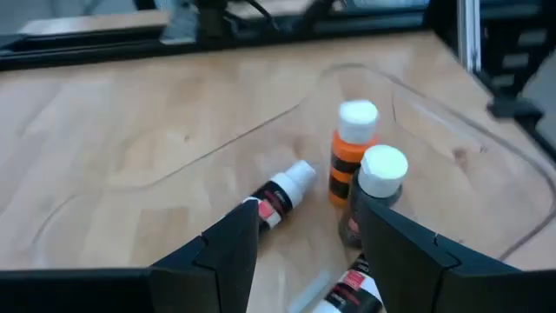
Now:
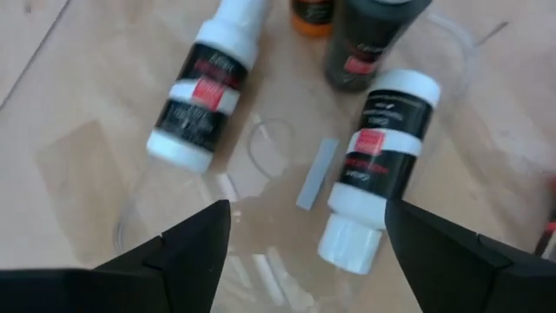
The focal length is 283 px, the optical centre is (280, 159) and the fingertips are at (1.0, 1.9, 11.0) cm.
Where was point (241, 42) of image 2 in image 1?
[295, 190]
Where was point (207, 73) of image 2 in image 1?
[268, 198]
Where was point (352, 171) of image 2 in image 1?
[336, 294]
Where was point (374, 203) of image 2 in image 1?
out of view
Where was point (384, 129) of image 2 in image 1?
[366, 274]
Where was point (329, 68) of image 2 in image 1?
[342, 226]
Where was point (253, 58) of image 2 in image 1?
[298, 201]
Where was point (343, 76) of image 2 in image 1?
[347, 232]
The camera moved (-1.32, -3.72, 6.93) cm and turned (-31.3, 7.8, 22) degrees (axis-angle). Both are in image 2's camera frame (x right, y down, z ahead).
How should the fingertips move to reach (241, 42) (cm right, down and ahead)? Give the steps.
Same point in image 1: (295, 190)
Lens distortion: small, but the shift is too small to rely on once the turn is undone
Depth ≈ 14.6 cm
Right of the camera = (x − centre x) × depth ÷ focal length = (241 − 280) × 14.6 ÷ 283 = -2.0 cm
Down from the camera = (y − centre y) × depth ÷ focal length = (42 − 159) × 14.6 ÷ 283 = -6.0 cm
Offset = (right, down, depth) − fingertips = (-2.0, -6.0, 14.6) − (1.0, 1.9, 11.0) = (-3.0, -7.9, 3.6) cm
Between the fingers? no
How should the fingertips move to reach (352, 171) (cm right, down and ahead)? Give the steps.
Same point in image 1: (336, 294)
Lens distortion: small
Without the rotation = (336, 294) rotated by (31.3, -7.8, -22) degrees = (308, 112)
Parallax in y = 112 − 171 = -59 px
Pixels from centre = 112 − 159 = -47 px
Depth = (focal length × move down − pixels from centre × move ahead) ÷ parallax = (283 × (-3.72) − (-47) × 6.93) ÷ (-59) = (-1052.76 − (-325.71)) ÷ (-59) = -727.05 ÷ (-59) = 12.3 cm
Right of the camera = (x − centre x) × depth ÷ focal length = (352 − 280) × 12.3 ÷ 283 = 3.1 cm
Down from the camera = (y − centre y) × depth ÷ focal length = (171 − 159) × 12.3 ÷ 283 = 0.5 cm
Offset = (right, down, depth) − fingertips = (3.1, 0.5, 12.3) − (1.0, 1.9, 11.0) = (2.1, -1.4, 1.3) cm
Between the fingers? no
